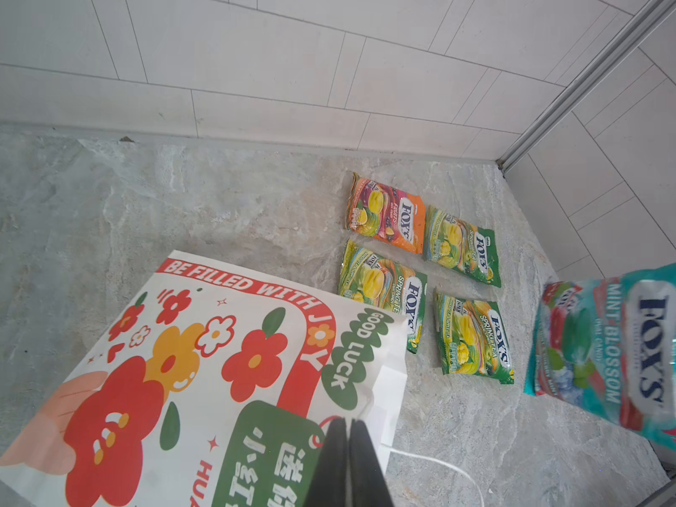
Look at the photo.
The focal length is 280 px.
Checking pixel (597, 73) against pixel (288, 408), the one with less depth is pixel (288, 408).
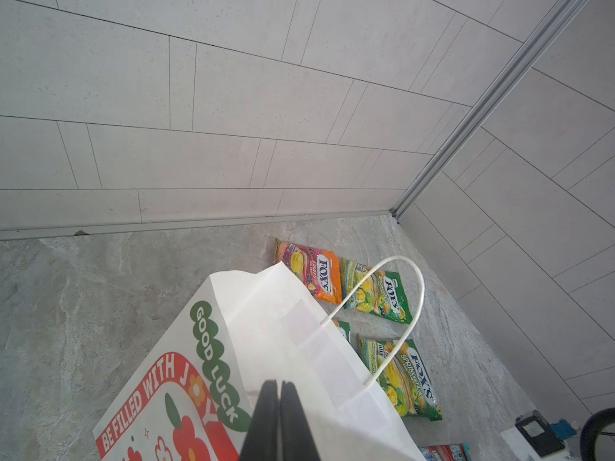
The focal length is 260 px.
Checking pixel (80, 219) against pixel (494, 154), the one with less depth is pixel (80, 219).
